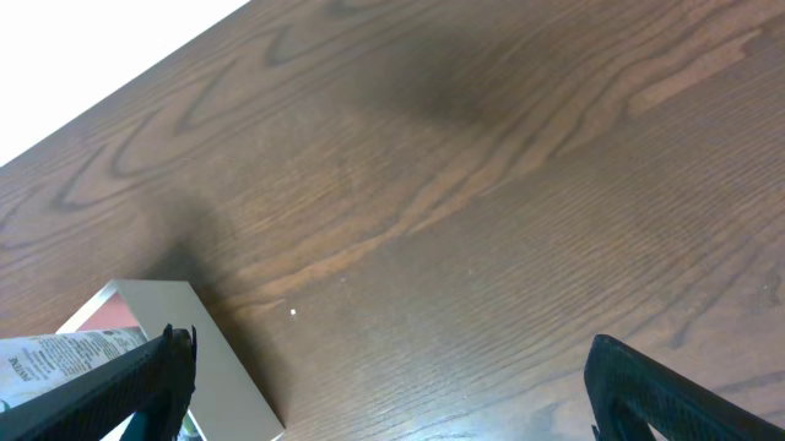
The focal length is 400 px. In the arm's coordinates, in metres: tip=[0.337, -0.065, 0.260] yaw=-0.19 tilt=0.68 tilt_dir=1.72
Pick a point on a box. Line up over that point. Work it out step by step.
Box: at (145, 304)
Spot straight below the gripper: (471, 319)
Error right in the image ≈ -0.280 m
Error up in the image ≈ 0.011 m
Image right, in the arm's axes = (cos(yaw), sin(yaw)) = (cos(-0.19), sin(-0.19)) = (0.982, -0.189)
Image up, in the arm's axes = (-sin(yaw), cos(yaw)) = (0.189, 0.982)
Move = error right × image right + error up × image up = -0.280 × (0.982, -0.189) + 0.011 × (0.189, 0.982) = (-0.273, 0.064) m
New position = tip + move = (0.337, -0.065) + (-0.273, 0.064) = (0.064, -0.001) m
Length of the move = √((-0.273)² + 0.064²) = 0.280 m
Lined up to begin with (within 0.02 m)? 0.280 ≥ 0.02, so no
